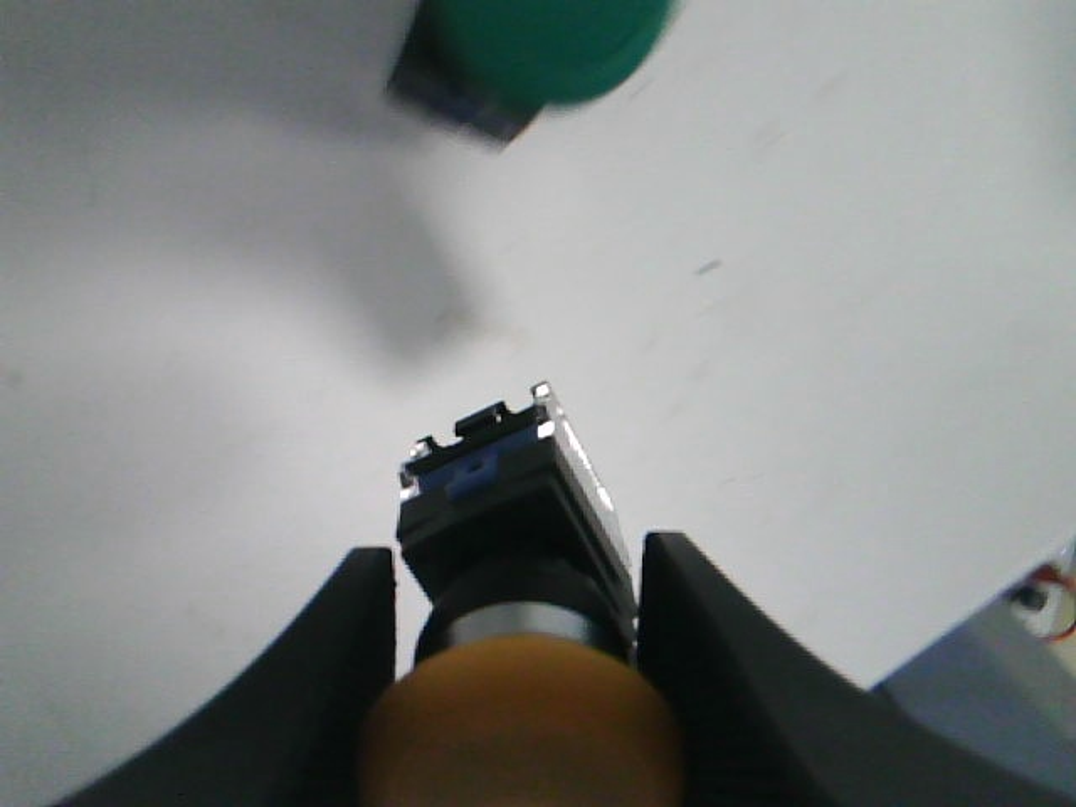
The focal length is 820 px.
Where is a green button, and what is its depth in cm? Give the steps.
Pixel: (540, 51)
Edges: (444, 52), (648, 52)
Span in pixels = 648 − 444 = 204 px
Physical span ≈ 3.3 cm
Depth = focal length × physical span / span in pixels = 820 × 3.3 / 204 = 13.3 cm
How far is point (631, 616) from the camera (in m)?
0.125
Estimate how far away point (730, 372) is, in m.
0.238
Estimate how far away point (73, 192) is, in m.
0.188
